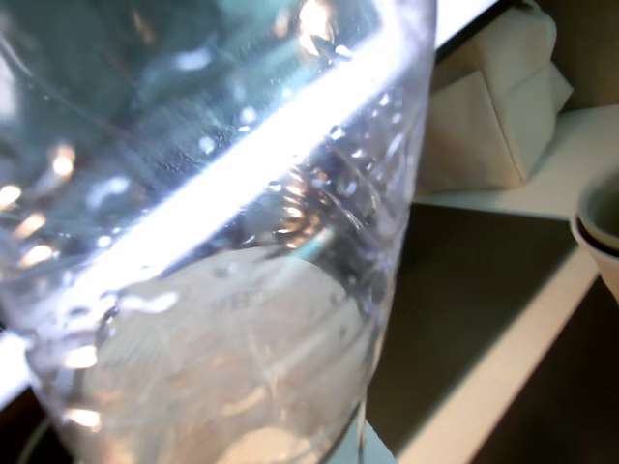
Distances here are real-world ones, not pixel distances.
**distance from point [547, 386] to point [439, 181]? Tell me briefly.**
Straight line: 10.2 inches.

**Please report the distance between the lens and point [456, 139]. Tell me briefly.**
Estimated at 13.8 inches.

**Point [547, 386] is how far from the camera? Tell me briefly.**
Close to 7.5 inches.

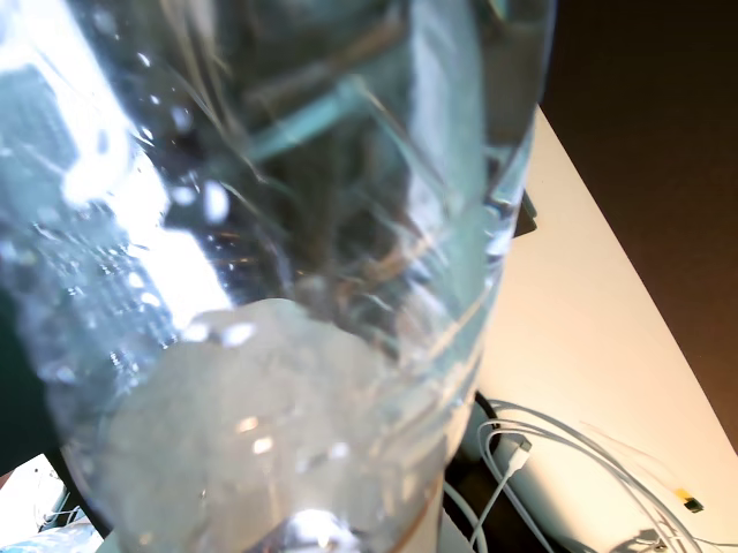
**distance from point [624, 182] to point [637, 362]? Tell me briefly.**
Straight line: 3.9 inches.

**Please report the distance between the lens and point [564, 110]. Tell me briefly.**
Estimated at 7.5 inches.

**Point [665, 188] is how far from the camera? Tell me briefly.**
Close to 6.8 inches.

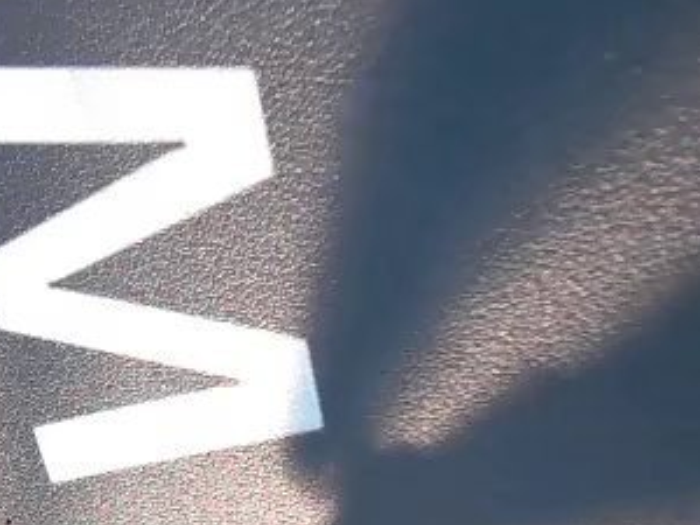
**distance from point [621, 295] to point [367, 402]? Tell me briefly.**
Straight line: 1.0 inches.

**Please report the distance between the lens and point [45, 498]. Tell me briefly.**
Estimated at 4.3 inches.

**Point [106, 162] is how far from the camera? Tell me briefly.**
Close to 3.5 inches.

